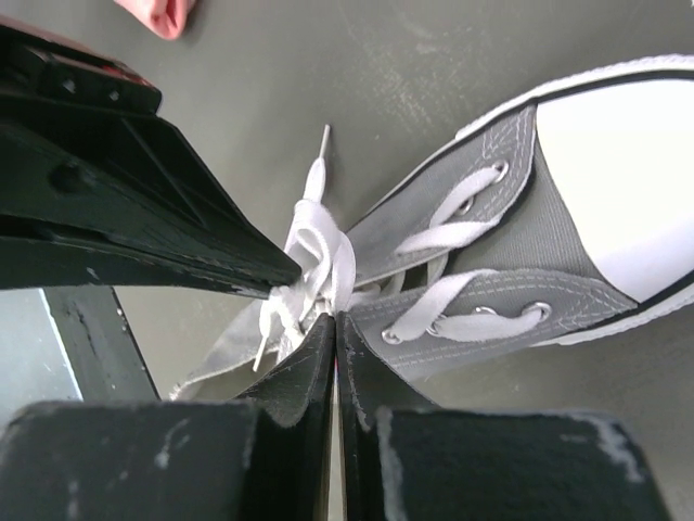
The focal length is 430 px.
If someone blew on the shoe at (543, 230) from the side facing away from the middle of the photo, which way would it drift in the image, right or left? left
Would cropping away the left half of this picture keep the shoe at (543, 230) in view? yes
